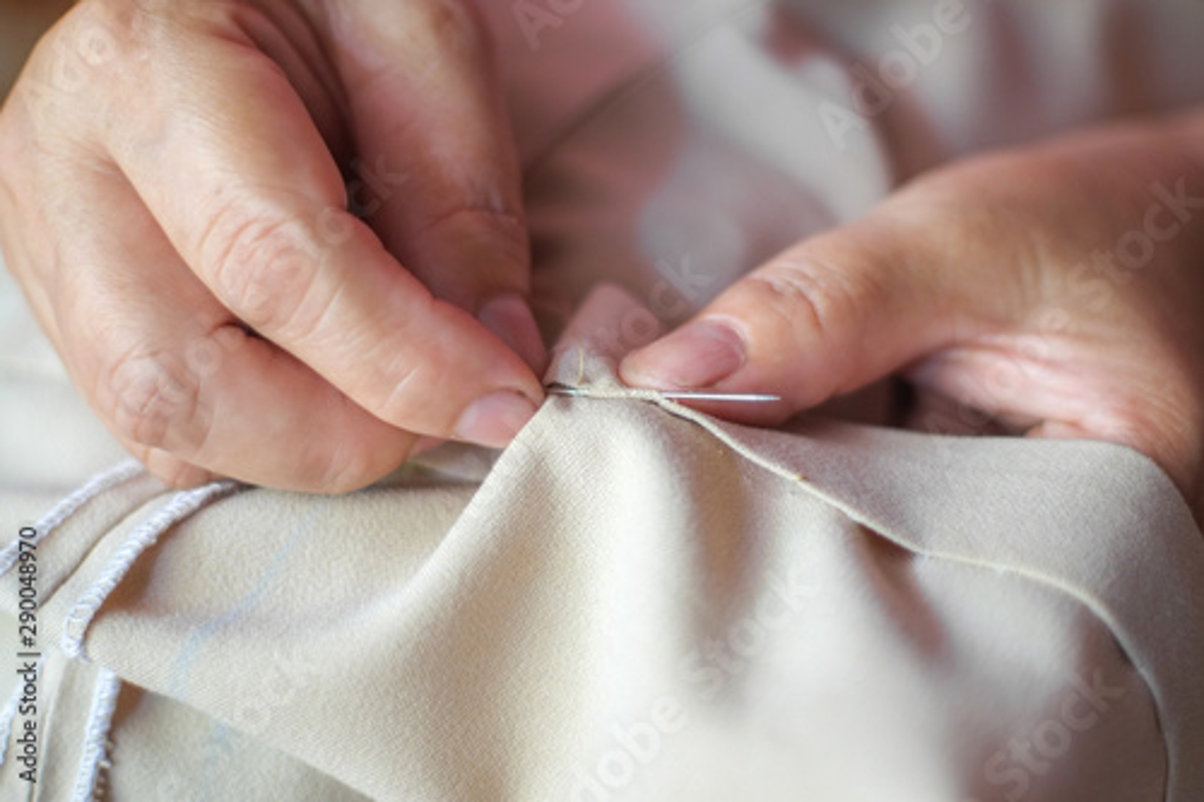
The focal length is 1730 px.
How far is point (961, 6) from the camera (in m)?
0.345
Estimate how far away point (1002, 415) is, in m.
0.285
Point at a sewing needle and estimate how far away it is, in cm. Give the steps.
Pixel: (687, 396)
Endpoints: (547, 388), (778, 398)
Apparent span = sqrt((778 - 547)^2 + (398 - 388)^2) = 231 px
True span ≈ 3.3 cm
Distance from the camera = focal length * true span / apparent span = 1730 * 3.3 / 231 = 24.7 cm
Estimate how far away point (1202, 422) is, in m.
0.273
